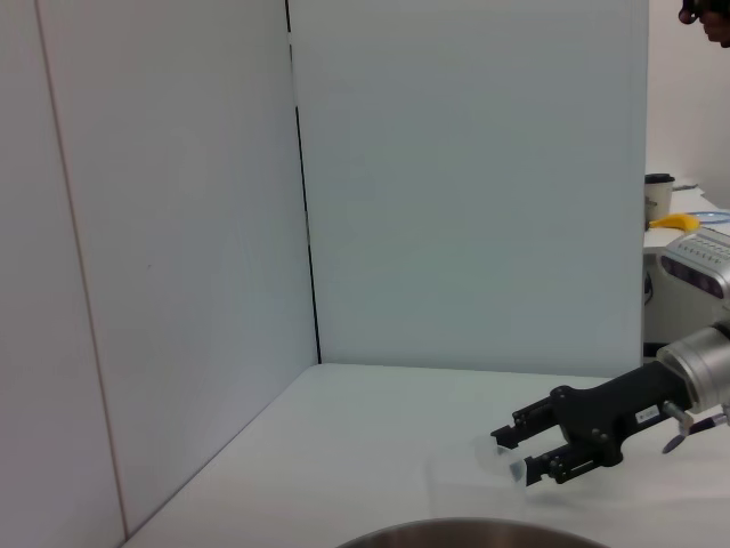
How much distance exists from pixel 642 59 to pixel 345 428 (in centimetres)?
49.4

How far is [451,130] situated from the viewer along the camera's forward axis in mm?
803

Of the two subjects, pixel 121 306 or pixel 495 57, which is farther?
pixel 495 57

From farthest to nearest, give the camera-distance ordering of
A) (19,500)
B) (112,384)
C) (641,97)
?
1. (641,97)
2. (112,384)
3. (19,500)

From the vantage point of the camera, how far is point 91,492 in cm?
51.9

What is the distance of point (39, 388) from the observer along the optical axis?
1.529 ft

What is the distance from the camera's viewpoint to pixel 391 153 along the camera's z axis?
0.83 m

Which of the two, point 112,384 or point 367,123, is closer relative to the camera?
point 112,384

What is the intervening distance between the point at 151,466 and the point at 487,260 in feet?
1.46

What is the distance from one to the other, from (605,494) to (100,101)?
50.1cm

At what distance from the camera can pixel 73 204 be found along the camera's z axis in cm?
49.3

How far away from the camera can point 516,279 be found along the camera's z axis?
2.707ft

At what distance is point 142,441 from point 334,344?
0.38m

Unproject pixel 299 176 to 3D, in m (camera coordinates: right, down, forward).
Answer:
(-0.072, -0.126, 0.869)

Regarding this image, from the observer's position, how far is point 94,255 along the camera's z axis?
51.3cm

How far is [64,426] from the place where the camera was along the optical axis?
1.606 feet

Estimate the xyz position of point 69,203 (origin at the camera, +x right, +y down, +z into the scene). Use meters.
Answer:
(-0.201, -0.051, 0.488)

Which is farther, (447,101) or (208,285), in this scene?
(447,101)

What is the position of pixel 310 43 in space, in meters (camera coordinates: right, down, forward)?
(-0.055, -0.277, 0.830)

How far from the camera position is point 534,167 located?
78.6 cm

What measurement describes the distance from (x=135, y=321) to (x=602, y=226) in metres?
0.51

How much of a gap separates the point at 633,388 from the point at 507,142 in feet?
1.14

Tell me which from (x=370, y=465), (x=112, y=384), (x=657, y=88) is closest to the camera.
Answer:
(x=112, y=384)
